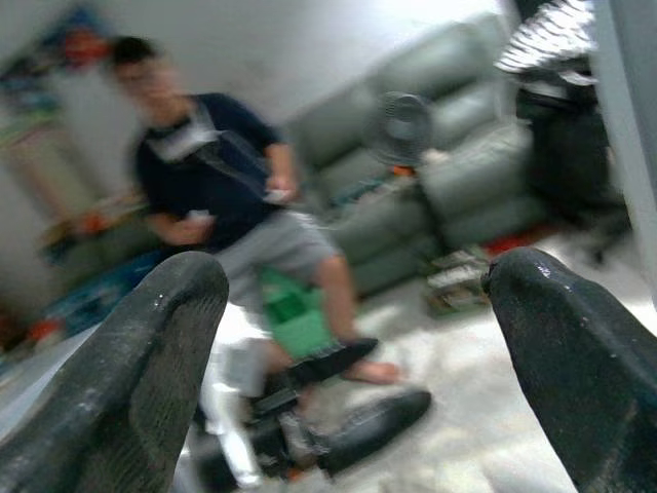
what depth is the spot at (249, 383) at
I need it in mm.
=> 236 mm
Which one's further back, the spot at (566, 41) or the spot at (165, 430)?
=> the spot at (566, 41)
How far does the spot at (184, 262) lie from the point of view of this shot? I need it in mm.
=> 89 mm
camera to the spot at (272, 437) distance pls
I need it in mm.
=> 249 mm
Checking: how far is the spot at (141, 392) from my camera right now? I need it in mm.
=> 61 mm
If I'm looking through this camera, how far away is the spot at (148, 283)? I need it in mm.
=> 79 mm
